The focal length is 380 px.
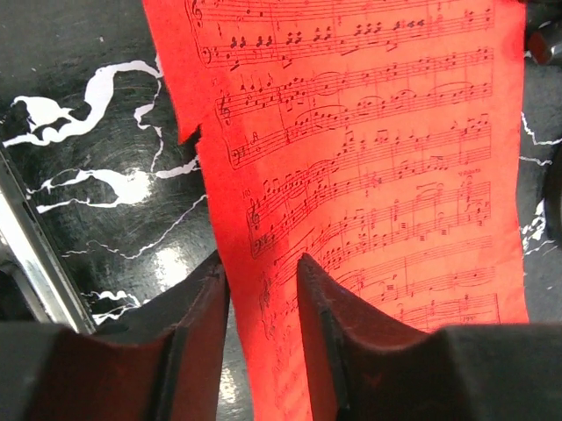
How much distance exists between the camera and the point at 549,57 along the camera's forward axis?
0.191 metres

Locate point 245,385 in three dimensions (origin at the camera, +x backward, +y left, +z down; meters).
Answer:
(-0.234, 0.022, 0.109)

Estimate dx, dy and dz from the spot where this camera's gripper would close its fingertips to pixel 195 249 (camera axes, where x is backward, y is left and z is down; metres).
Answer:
(-0.054, 0.039, 0.002)

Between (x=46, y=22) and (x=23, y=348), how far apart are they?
179mm

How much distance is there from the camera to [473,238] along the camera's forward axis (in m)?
0.236

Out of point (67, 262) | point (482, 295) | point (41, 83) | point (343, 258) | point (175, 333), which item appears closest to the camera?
point (175, 333)

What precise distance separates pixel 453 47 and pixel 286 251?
137 millimetres

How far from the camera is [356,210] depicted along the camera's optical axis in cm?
21.4

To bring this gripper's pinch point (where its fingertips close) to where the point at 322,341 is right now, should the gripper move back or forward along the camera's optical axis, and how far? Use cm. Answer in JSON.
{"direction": "back", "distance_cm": 6.2}

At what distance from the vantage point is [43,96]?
0.168 meters

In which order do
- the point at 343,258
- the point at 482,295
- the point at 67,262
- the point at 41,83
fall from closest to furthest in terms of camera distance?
the point at 41,83
the point at 67,262
the point at 343,258
the point at 482,295

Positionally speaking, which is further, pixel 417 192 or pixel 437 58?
pixel 417 192

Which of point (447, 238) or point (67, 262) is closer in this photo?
point (67, 262)

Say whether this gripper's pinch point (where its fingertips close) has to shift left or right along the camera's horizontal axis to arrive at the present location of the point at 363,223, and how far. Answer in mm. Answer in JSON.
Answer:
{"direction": "right", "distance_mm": 54}

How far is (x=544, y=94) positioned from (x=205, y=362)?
234mm

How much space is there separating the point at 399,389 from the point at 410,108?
0.601 ft

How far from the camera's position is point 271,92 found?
0.179 meters

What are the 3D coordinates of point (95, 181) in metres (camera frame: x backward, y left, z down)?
(-0.183, 0.091, -0.014)

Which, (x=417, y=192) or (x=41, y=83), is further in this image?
(x=417, y=192)

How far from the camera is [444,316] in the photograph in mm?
248

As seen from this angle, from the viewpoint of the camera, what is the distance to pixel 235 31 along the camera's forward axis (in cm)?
16.7

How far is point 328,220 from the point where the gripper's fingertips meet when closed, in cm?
7.1

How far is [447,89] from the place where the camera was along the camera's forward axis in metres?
0.206

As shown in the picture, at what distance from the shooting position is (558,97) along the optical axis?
8.71 inches

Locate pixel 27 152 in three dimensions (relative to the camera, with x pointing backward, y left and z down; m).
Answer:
(-0.174, 0.119, -0.028)

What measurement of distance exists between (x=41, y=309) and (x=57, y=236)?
0.044 m

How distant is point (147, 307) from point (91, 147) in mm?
119
